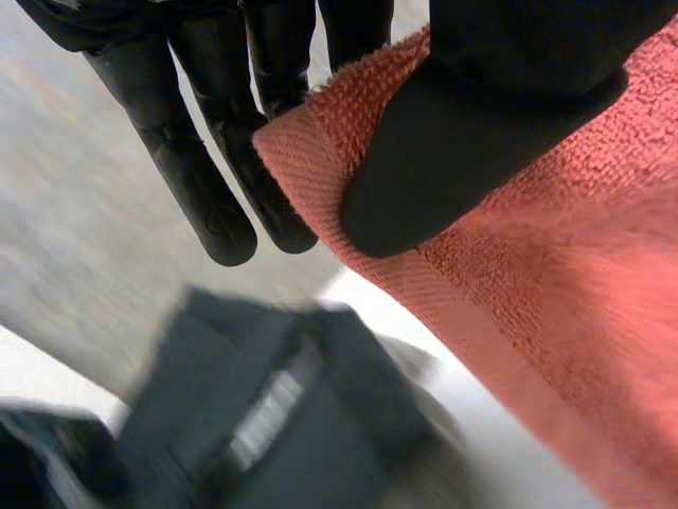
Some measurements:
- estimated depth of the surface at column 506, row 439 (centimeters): 28.8
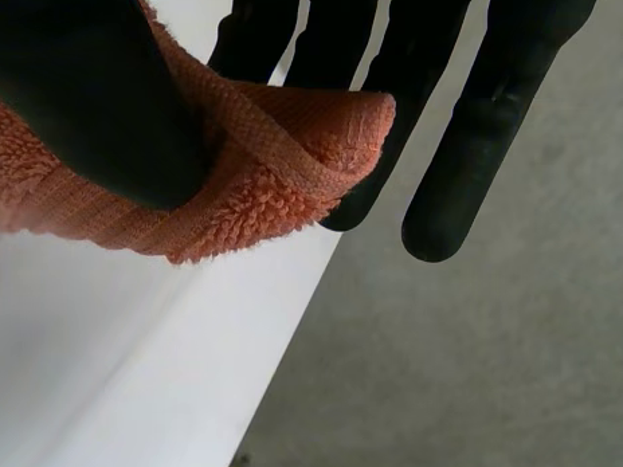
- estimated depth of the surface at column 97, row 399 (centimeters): 34.7
